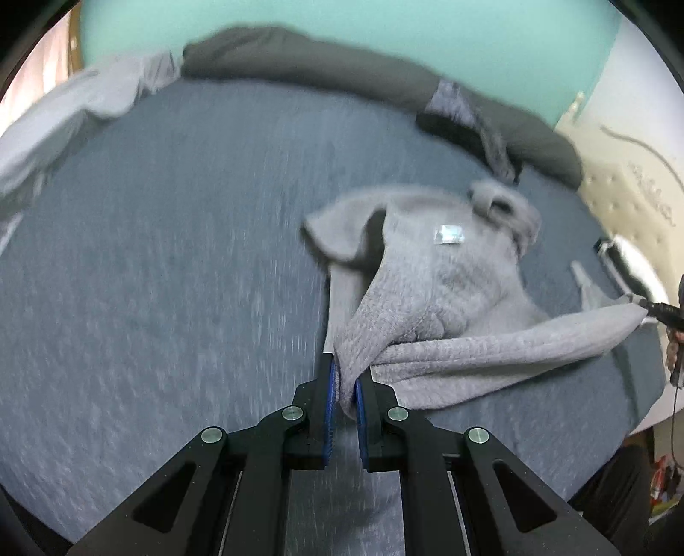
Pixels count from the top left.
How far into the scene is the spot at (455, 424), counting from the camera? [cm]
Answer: about 20.7 cm
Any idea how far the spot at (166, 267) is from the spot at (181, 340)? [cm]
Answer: about 9.2 cm
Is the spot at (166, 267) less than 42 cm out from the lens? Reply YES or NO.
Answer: YES
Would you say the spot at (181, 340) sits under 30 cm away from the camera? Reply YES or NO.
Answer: YES
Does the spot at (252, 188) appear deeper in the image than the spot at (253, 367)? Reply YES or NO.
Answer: YES
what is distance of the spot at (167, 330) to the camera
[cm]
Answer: about 21.0 cm
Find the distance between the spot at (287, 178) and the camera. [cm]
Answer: about 37.0 cm
